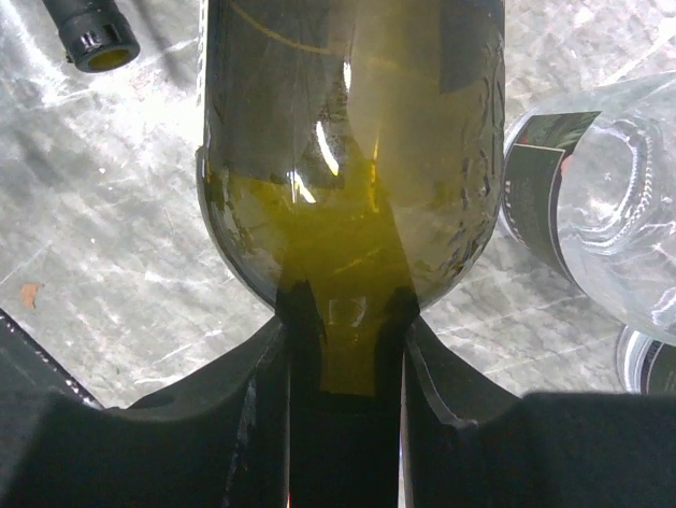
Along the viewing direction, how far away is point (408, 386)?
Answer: Roughly 4.0 in
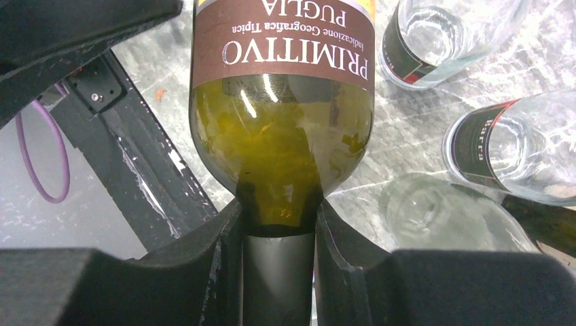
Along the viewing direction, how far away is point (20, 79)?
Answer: Roughly 4.8 in
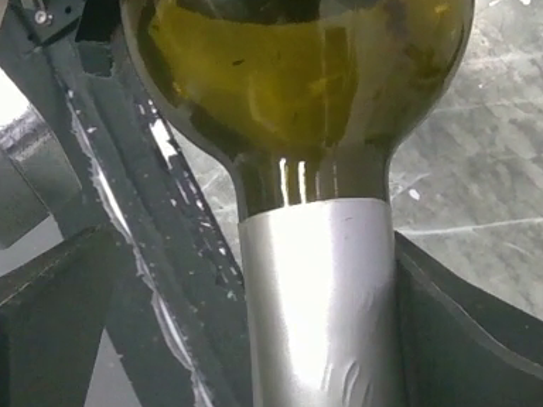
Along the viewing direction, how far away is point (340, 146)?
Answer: Roughly 4.4 in
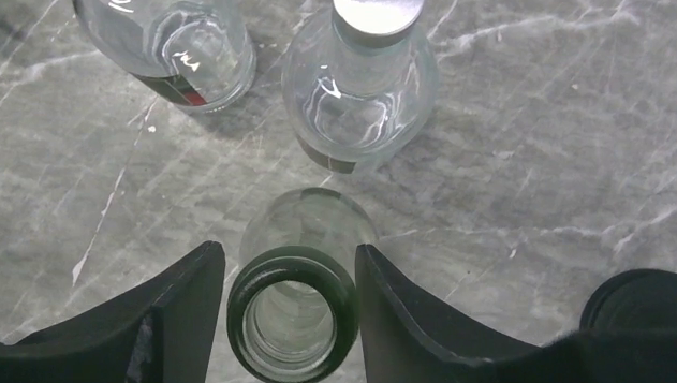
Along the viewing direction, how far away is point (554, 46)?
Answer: Roughly 16.4 in
